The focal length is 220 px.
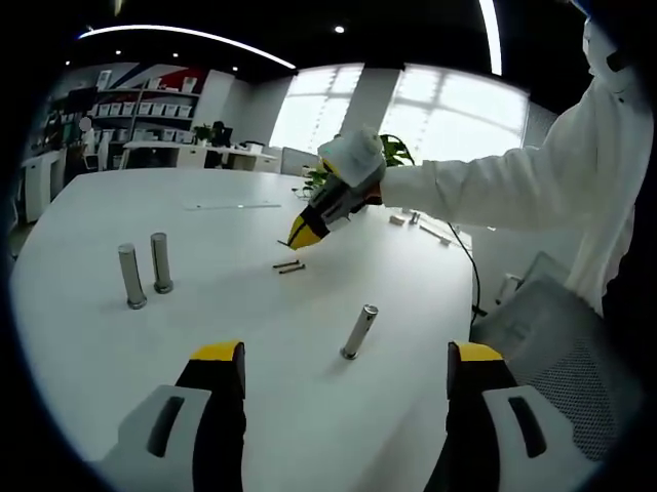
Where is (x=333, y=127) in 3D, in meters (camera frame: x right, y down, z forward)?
(-0.155, -1.937, 3.033)

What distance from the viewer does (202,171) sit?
777mm

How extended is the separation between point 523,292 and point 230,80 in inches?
244.16

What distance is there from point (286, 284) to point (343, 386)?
160 millimetres

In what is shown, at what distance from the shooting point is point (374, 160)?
0.810 feet

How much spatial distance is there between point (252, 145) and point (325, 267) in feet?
12.530

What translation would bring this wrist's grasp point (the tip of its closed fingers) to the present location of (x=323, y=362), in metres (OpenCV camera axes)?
(-0.022, 0.048, 0.073)

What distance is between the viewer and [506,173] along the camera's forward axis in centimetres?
21.6

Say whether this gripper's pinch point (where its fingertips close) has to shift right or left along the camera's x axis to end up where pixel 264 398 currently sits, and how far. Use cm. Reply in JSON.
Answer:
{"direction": "left", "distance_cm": 6.5}

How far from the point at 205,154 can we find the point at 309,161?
61.70 inches

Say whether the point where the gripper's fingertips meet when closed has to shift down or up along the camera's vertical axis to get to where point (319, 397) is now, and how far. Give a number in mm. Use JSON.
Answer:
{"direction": "down", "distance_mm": 63}

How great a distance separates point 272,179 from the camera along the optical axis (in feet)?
3.325

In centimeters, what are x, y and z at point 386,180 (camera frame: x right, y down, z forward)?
(6.0, -9.7, 28.6)

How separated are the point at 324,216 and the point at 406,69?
3.278 m

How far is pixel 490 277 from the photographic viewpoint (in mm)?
2049

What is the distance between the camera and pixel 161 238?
0.162 m

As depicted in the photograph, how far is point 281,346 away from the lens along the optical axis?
188mm

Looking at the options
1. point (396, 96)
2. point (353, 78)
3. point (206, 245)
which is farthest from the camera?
point (353, 78)

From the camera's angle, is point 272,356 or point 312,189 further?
point 312,189

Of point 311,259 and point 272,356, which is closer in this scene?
point 272,356

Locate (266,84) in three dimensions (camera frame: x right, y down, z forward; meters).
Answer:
(-1.830, -3.974, 3.836)

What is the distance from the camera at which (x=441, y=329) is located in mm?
297

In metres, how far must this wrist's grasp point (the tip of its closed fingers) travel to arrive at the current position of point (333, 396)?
0.078

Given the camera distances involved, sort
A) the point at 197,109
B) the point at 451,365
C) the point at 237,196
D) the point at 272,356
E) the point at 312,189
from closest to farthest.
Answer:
the point at 451,365
the point at 272,356
the point at 237,196
the point at 312,189
the point at 197,109

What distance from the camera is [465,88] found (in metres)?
1.820

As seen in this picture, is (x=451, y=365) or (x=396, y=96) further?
(x=396, y=96)

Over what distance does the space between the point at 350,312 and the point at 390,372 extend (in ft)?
0.326
